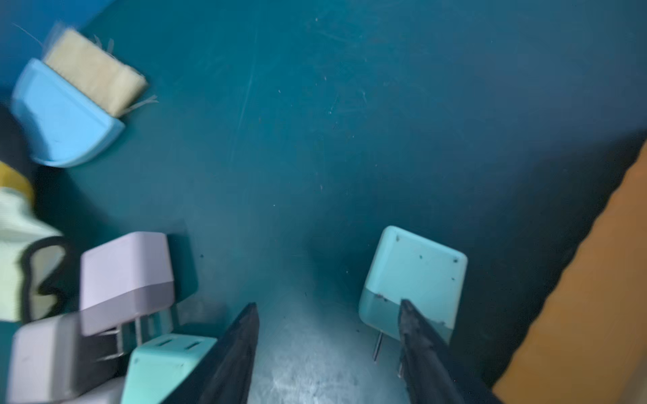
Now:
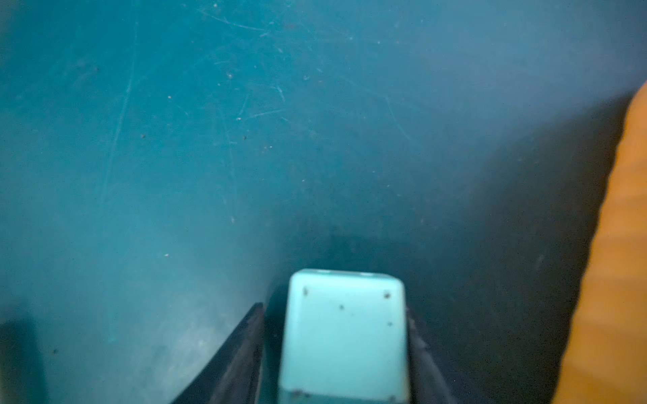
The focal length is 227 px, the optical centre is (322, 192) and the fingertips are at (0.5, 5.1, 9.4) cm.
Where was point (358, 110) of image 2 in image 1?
[425, 115]
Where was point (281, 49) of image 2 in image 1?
[366, 59]
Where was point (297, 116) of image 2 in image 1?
[376, 115]
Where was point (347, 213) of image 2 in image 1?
[408, 193]
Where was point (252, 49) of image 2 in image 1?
[343, 58]
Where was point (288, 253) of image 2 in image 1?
[360, 216]
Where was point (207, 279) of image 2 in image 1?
[300, 225]
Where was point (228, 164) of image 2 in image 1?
[320, 146]
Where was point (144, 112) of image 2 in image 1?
[261, 101]
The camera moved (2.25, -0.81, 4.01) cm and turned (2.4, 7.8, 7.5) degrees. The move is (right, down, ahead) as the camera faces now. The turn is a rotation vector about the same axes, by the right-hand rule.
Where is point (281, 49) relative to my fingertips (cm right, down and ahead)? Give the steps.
In image 1: (366, 59)
Lens distortion: small
Without the rotation = (366, 59) rotated by (-2.4, -7.8, -7.5) degrees = (318, 70)
Parallax in x = 318 − 281 = 37 px
Pixels from centre = 318 − 322 = -4 px
Depth = (focal length × move right − pixels from centre × move ahead) / parallax = (227 × 2.25 − (-4) × 4.01) / 37 = (510.75 − (-16.04)) / 37 = 526.79 / 37 = 14.2 cm
Right of the camera ≈ -2.6 cm
Down from the camera ≈ -8.3 cm
Offset = (right, down, depth) − fingertips = (-2.6, -8.3, 14.2) − (0.5, 5.1, 9.4) = (-3.1, -13.4, 4.8) cm
Would the fingertips close on that exact spot? no
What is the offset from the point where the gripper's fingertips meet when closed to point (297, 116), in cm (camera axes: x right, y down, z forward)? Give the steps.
In image 1: (376, 115)
Lens distortion: small
Without the rotation = (376, 115) rotated by (-2.4, -7.8, -7.5) degrees = (334, 123)
Parallax in x = 334 − 297 = 37 px
Pixels from centre = 334 − 322 = 12 px
Depth = (focal length × move right − pixels from centre × move ahead) / parallax = (227 × 2.25 − 12 × 4.01) / 37 = (510.75 − 48.12) / 37 = 462.63 / 37 = 12.5 cm
Right of the camera ≈ -1.4 cm
Down from the camera ≈ -3.9 cm
Offset = (right, down, depth) − fingertips = (-1.4, -3.9, 12.5) − (0.5, 5.1, 9.4) = (-1.9, -9.0, 3.1) cm
Would the fingertips close on that exact spot? no
